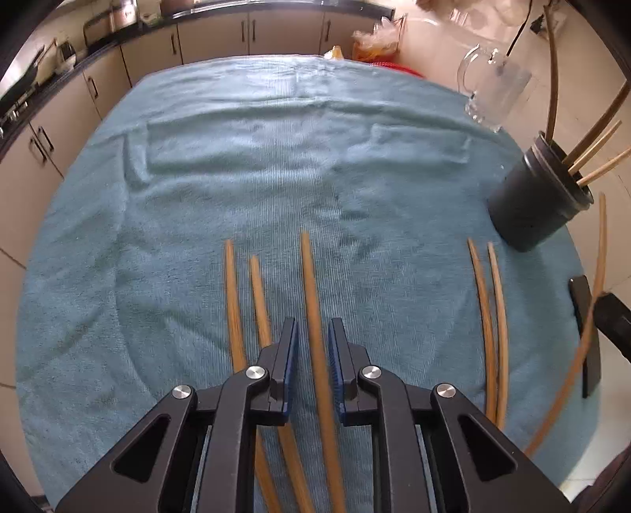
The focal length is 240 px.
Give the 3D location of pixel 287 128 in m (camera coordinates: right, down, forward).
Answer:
(-0.025, -0.126, 0.201)

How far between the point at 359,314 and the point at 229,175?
136 millimetres

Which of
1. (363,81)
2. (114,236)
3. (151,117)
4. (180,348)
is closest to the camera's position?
(180,348)

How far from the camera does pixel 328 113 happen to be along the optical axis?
0.729 ft

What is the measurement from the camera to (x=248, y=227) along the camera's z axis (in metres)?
0.151

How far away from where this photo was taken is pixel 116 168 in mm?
162

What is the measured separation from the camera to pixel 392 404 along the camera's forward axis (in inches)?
2.45

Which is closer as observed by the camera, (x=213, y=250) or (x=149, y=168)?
(x=213, y=250)

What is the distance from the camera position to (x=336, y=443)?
0.102m

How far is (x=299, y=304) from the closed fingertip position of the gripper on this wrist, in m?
0.014

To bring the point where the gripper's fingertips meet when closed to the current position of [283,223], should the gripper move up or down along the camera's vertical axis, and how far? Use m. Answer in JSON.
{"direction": "up", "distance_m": 0.060}

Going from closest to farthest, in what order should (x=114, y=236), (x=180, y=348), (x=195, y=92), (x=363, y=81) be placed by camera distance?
1. (x=180, y=348)
2. (x=114, y=236)
3. (x=195, y=92)
4. (x=363, y=81)

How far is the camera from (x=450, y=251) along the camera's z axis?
164mm

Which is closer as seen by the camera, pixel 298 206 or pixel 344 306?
pixel 344 306

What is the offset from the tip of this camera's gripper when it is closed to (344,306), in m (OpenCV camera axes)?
(0.018, -0.010, 0.007)

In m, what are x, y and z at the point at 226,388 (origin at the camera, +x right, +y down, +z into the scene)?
(-0.029, 0.042, 0.070)

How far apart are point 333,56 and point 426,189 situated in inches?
24.41

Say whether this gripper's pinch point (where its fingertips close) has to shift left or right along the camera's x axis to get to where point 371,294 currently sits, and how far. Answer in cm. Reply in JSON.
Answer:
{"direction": "right", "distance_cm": 3.5}

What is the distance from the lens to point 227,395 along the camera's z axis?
0.066 metres

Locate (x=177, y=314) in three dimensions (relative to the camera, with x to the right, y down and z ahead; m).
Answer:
(-0.078, 0.030, 0.121)

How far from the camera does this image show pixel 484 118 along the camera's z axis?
0.296 metres

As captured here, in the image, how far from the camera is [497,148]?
0.267 meters

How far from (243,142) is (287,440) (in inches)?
8.65

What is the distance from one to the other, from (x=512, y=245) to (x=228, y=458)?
0.263 metres

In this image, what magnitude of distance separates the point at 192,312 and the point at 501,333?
21.5 centimetres

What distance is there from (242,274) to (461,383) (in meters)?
0.156
